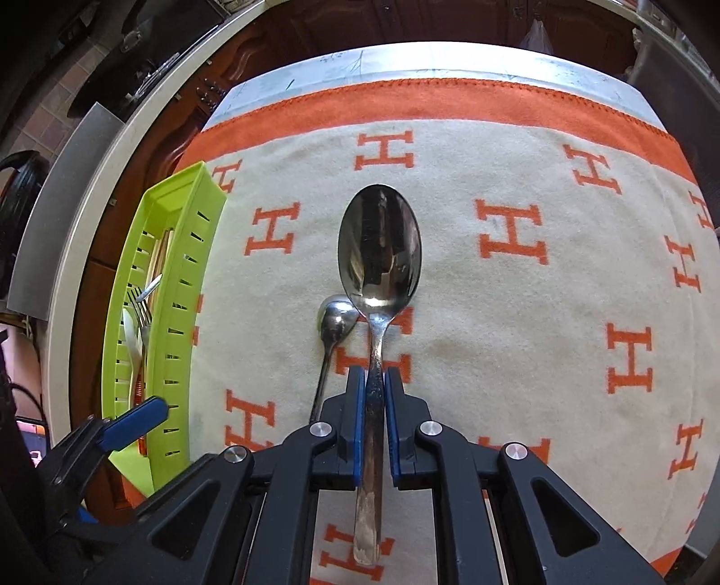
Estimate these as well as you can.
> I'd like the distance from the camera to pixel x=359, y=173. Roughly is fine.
Roughly 19 centimetres.
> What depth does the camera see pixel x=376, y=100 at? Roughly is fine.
Roughly 21 centimetres.
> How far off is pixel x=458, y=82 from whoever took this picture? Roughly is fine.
Roughly 20 centimetres.
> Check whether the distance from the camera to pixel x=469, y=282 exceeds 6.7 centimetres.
Yes.
